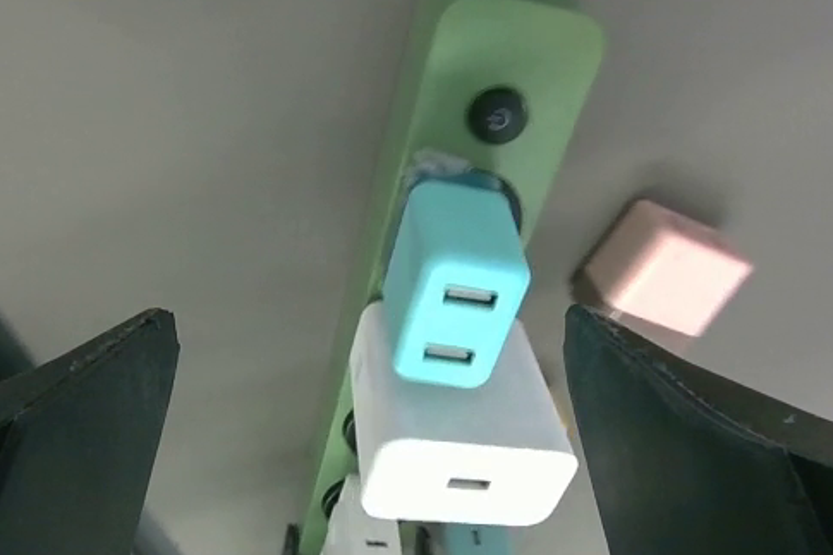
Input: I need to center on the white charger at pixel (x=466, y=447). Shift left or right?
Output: Right.
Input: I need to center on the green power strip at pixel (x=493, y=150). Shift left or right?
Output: Right.
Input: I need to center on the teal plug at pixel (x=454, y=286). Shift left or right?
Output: Right.
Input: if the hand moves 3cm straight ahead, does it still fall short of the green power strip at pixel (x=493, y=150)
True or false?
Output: True.
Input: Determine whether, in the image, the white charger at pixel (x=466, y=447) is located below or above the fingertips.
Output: Below.
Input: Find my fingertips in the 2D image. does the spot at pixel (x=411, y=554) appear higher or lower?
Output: Lower.
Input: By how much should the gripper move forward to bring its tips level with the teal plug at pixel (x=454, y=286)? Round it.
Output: 1cm.
